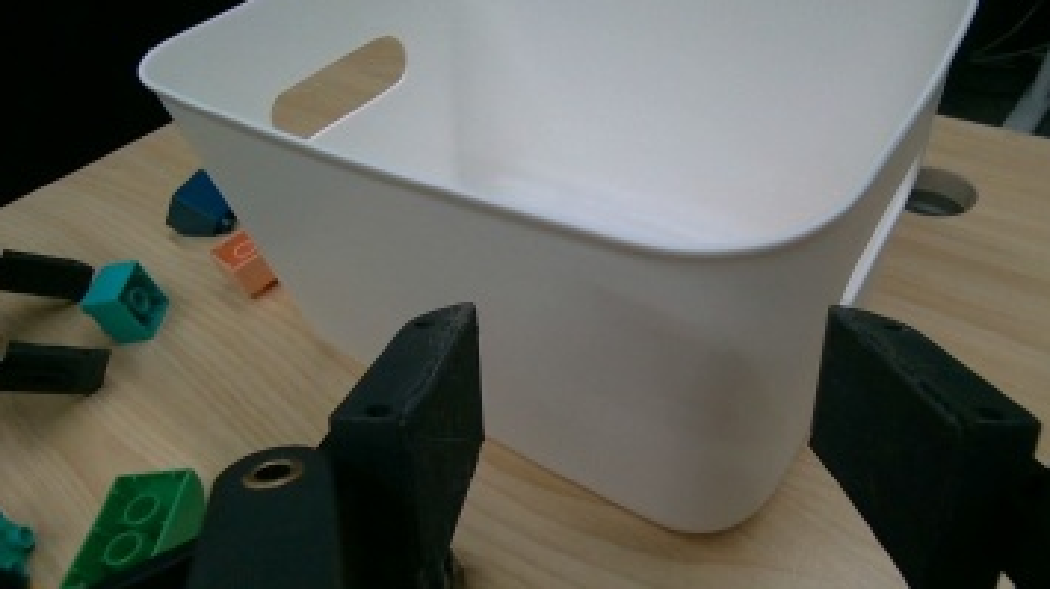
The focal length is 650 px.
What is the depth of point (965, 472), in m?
0.070
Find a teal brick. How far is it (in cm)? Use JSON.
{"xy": [128, 297], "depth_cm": 34.1}
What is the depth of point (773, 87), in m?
0.279
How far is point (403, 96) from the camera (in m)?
0.337
